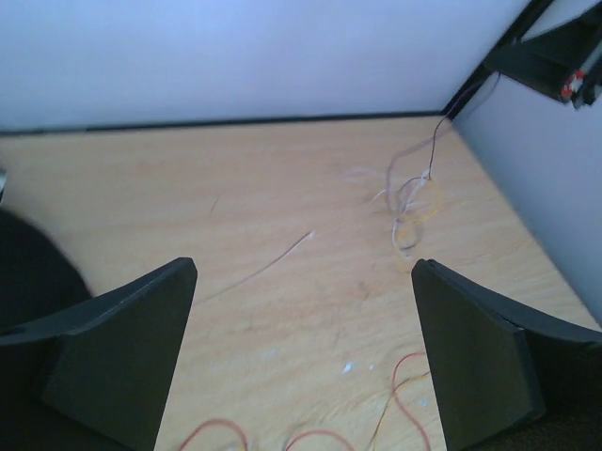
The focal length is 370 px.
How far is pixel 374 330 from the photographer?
1.776ft

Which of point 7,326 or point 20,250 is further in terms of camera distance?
point 20,250

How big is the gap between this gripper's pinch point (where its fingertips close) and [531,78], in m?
0.337

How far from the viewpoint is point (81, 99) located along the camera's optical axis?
0.571 metres

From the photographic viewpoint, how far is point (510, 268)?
2.286 feet

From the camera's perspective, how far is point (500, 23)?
2.509ft

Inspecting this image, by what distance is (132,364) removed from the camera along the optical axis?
0.096 meters

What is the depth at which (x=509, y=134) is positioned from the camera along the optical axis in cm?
84.3

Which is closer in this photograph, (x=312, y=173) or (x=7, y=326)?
(x=7, y=326)

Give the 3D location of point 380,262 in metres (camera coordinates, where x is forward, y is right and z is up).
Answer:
(0.611, 0.131, -0.060)

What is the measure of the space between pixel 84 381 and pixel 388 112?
904mm

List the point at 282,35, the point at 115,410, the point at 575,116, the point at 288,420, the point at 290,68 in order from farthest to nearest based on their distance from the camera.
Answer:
the point at 575,116 → the point at 290,68 → the point at 282,35 → the point at 288,420 → the point at 115,410

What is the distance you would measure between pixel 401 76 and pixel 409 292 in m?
0.478

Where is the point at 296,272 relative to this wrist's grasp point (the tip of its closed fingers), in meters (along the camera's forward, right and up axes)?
(0.404, -0.001, -0.052)

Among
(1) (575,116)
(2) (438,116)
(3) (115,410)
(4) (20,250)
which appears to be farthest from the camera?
(2) (438,116)

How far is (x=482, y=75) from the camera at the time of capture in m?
0.861

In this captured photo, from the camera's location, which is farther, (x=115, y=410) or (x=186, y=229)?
(x=186, y=229)

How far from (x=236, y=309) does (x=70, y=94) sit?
0.417 meters

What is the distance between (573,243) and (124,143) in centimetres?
89.1

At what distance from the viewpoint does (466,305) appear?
0.323ft

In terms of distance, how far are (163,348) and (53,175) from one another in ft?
1.697

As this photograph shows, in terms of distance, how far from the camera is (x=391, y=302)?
1.893 feet

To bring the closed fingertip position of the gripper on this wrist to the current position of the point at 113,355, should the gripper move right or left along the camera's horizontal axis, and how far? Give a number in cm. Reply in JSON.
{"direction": "left", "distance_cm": 3.9}

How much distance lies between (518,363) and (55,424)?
0.093 m

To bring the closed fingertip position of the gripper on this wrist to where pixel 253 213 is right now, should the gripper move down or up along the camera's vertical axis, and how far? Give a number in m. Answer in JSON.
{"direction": "up", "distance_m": 0.038}

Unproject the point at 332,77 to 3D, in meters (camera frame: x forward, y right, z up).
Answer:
(0.723, 0.061, 0.294)

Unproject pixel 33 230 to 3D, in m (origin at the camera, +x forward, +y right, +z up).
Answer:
(0.414, -0.304, -0.005)
